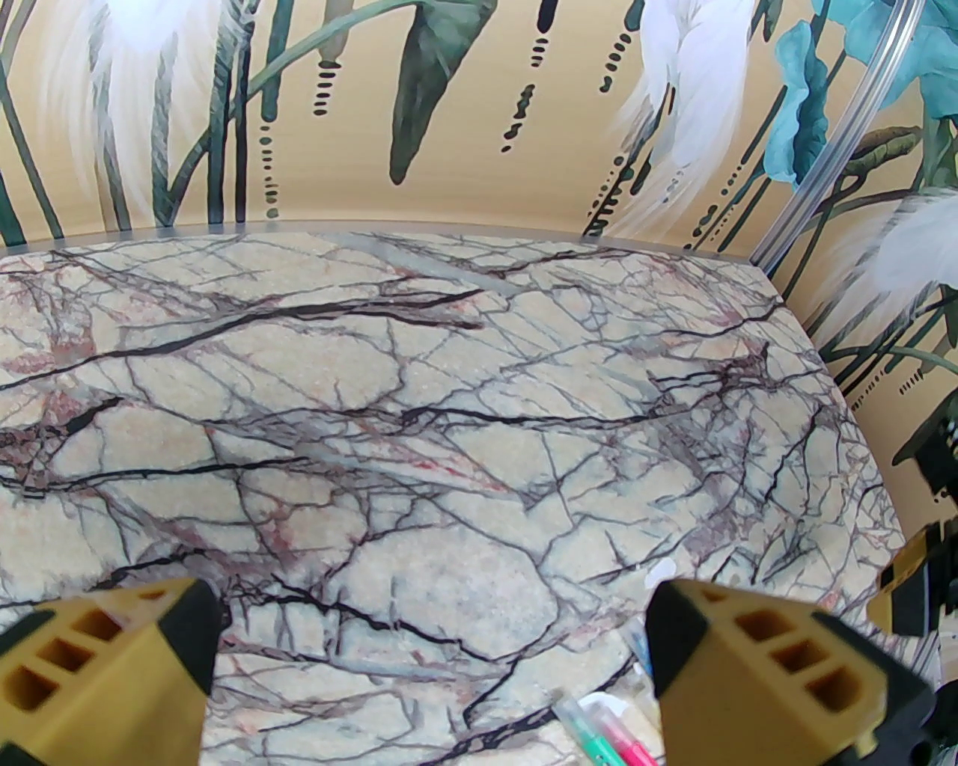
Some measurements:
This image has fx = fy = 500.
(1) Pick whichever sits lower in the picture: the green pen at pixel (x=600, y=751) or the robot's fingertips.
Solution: The green pen at pixel (x=600, y=751) is lower in the picture.
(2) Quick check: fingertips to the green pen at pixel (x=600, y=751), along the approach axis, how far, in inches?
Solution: The green pen at pixel (x=600, y=751) is 0.9 inches ahead.
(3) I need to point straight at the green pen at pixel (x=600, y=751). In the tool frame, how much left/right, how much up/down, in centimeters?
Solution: In the tool frame, pointing the fingers straight at the green pen at pixel (x=600, y=751) calls for a shift of 10.8 centimeters to the right and 22.7 centimeters down.
